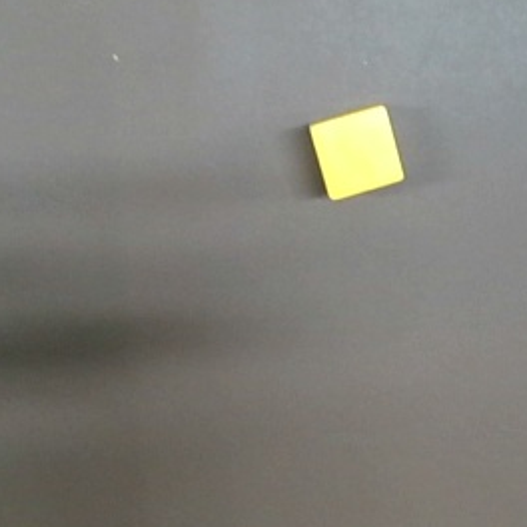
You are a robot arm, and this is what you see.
breadth of the yellow cube at (356,146) - 2 inches
